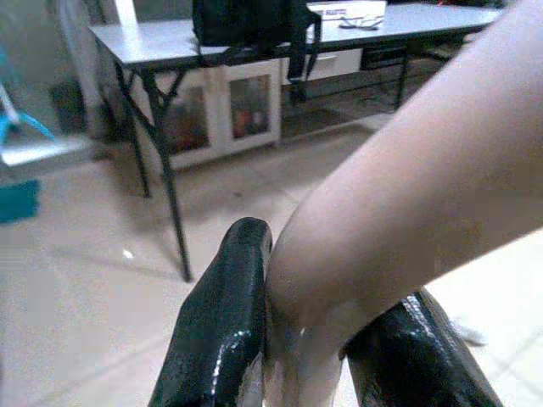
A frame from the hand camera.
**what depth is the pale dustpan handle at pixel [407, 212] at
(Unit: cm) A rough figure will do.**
~7 centimetres

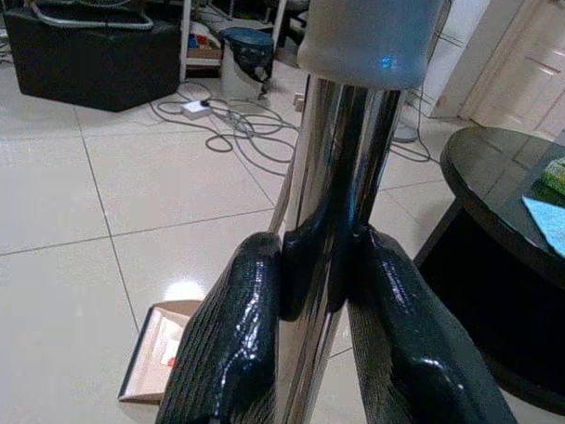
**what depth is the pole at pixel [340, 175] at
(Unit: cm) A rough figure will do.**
~8 centimetres

